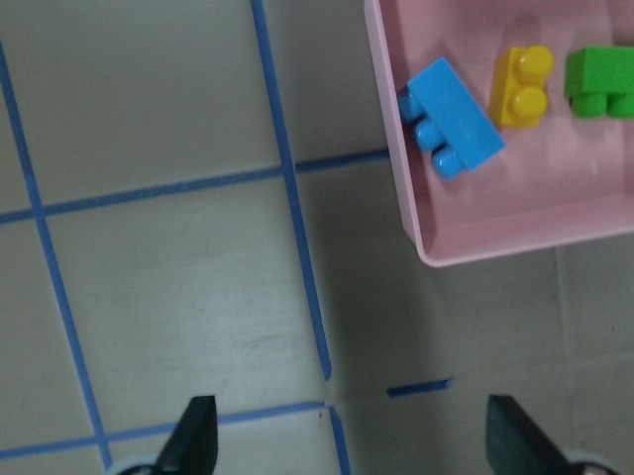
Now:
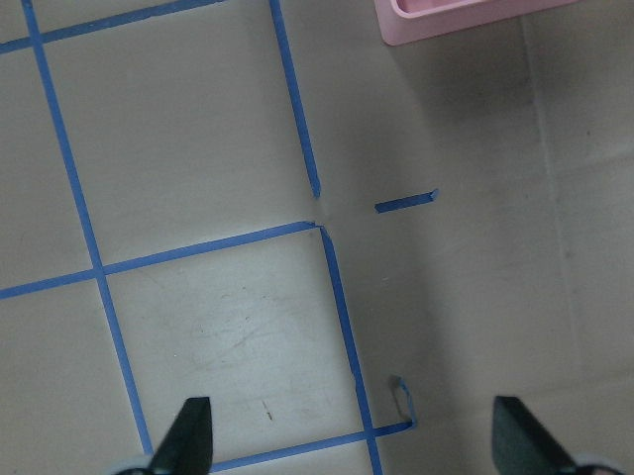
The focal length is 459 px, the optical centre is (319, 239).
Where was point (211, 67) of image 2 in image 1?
[222, 247]
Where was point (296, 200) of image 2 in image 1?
[306, 382]
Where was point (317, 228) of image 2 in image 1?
[326, 408]
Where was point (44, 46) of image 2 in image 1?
[46, 218]
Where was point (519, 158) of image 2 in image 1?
[539, 350]
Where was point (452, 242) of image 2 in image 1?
[464, 429]
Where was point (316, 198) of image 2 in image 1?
[327, 381]
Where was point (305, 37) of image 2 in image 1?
[322, 221]
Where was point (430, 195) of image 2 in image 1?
[445, 383]
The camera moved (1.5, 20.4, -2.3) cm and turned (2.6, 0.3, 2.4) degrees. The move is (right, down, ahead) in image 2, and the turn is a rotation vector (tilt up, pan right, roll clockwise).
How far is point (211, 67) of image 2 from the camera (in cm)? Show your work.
Same point in image 1: (222, 247)
Lens distortion: small
Corrected for the turn = (222, 247) rotated by (-2.6, -0.3, -2.4) degrees = (220, 272)
Parallax in y = 272 - 67 = 205 px
Pixels from centre = 272 - 239 = 33 px
Depth = (focal length × move down - pixels from centre × move ahead) / parallax = (459 × 20.4 - 33 × (-2.3)) / 205 = (9363.6 - (-75.9)) / 205 = 9439.5 / 205 = 46.0 cm
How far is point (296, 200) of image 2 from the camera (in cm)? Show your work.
Same point in image 1: (306, 382)
Lens distortion: small
Corrected for the turn = (306, 382) rotated by (-2.6, -0.3, -2.4) degrees = (310, 406)
Parallax in y = 406 - 200 = 206 px
Pixels from centre = 406 - 239 = 167 px
Depth = (focal length × move down - pixels from centre × move ahead) / parallax = (459 × 20.4 - 167 × (-2.3)) / 206 = (9363.6 - (-384.1)) / 206 = 9747.7 / 206 = 47.3 cm
